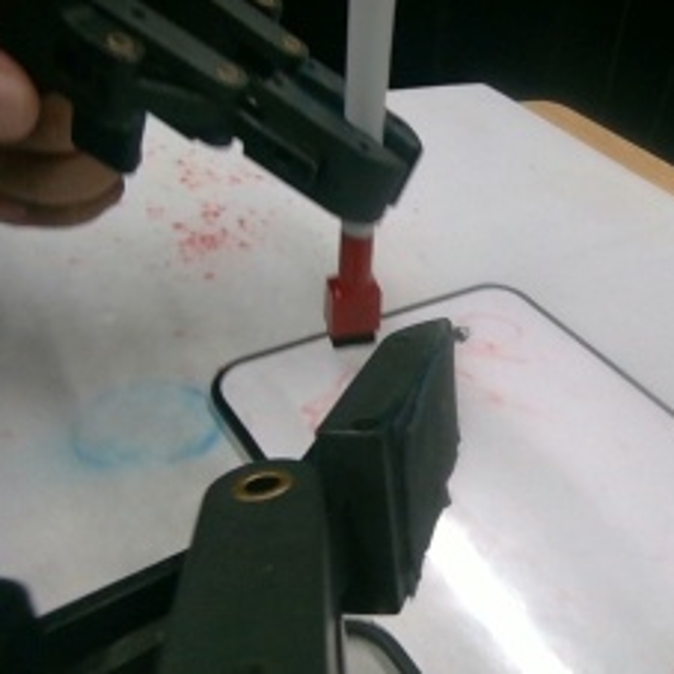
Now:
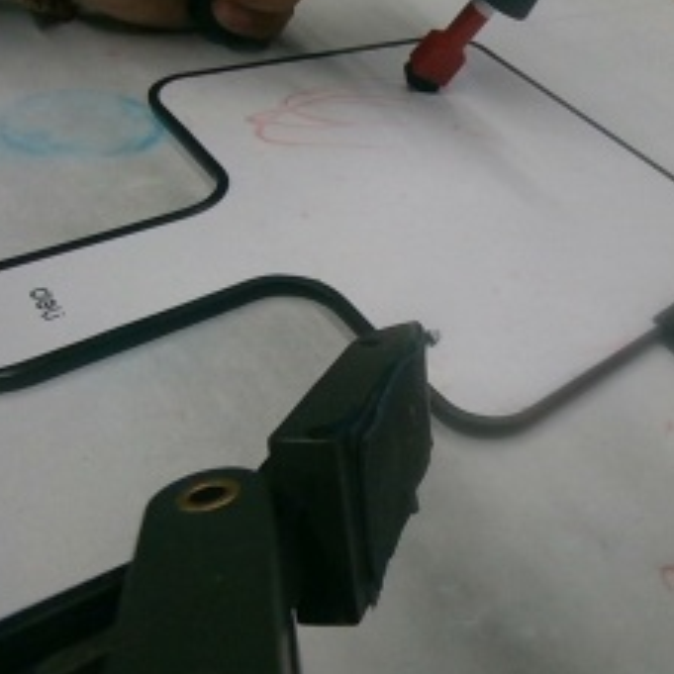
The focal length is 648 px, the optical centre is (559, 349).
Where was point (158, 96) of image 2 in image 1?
[221, 388]
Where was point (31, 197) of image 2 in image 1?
[95, 525]
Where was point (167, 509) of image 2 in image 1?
on the gripper
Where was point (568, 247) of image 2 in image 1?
[616, 551]
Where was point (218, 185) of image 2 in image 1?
hidden
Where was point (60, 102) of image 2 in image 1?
[129, 399]
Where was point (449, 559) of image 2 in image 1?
out of view
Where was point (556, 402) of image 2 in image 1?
out of view
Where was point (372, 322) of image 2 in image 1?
[425, 673]
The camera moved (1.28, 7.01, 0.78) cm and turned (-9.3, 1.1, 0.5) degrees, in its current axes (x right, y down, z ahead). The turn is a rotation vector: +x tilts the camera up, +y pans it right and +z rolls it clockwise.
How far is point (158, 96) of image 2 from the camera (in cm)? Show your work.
In image 1: (221, 388)
Lens distortion: small
Corrected for the turn = (221, 388) rotated by (9.3, -1.1, -0.5) degrees = (204, 285)
Shift in y = 285 - 96 = 189 px
Pixels from centre = 285 - 349 = -64 px
Depth = (focal length * move down - pixels from centre * move ahead) / shift = (648 * 7.01 - (-64) * 0.78) / 189 = (4542.48 - (-49.92)) / 189 = 4592.4 / 189 = 24.3 cm
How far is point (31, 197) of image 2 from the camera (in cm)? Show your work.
In image 1: (95, 525)
Lens distortion: too large to triangulate
Estimated depth: about 19.6 cm
